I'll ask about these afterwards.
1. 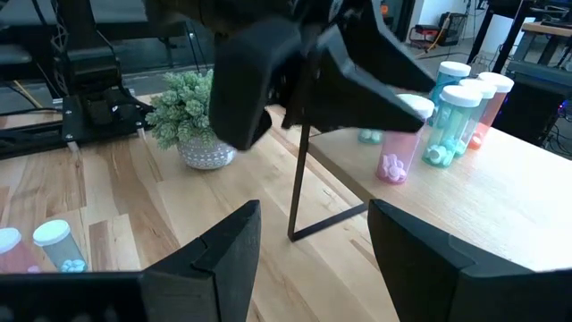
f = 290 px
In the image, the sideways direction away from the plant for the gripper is right.
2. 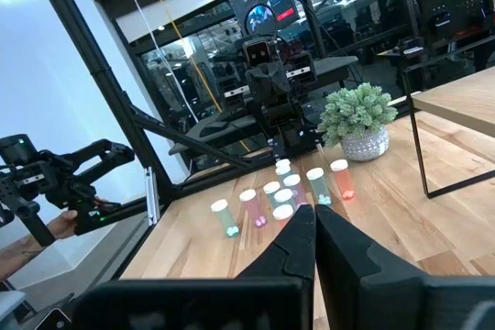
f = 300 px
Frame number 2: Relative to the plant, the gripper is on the left.
